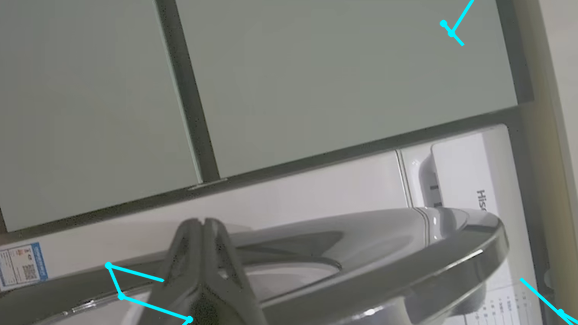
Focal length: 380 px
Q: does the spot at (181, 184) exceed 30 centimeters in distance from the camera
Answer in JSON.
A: {"estimate": true}
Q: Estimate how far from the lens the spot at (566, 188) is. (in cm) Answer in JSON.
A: {"estimate_cm": 47.9}
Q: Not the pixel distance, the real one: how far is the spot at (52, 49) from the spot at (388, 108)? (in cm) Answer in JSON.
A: {"estimate_cm": 49.3}
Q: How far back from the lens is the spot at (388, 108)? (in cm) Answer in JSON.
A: {"estimate_cm": 49.1}
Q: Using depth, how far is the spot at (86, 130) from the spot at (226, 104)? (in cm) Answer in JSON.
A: {"estimate_cm": 22.4}
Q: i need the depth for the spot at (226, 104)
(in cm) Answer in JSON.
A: {"estimate_cm": 50.6}
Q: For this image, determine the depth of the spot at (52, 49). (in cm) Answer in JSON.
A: {"estimate_cm": 53.1}
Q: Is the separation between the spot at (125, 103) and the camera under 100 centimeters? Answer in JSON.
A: {"estimate": true}
